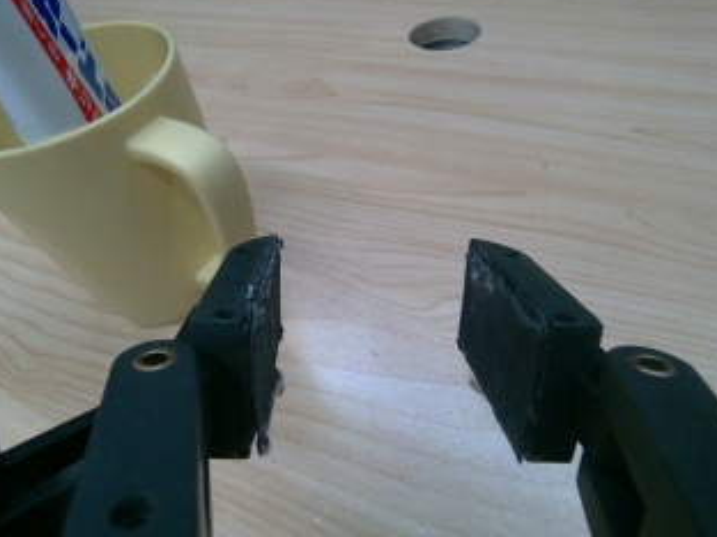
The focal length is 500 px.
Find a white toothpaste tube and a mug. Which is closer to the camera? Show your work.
White toothpaste tube: pixel (17, 24), depth ~ 12.2 cm
Mug: pixel (120, 193), depth ~ 16.1 cm
Compare the depths: 12.2 < 16.1
Closer to the camera: white toothpaste tube
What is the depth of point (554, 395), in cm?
7.6
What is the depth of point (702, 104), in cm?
25.6
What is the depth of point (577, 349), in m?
0.07
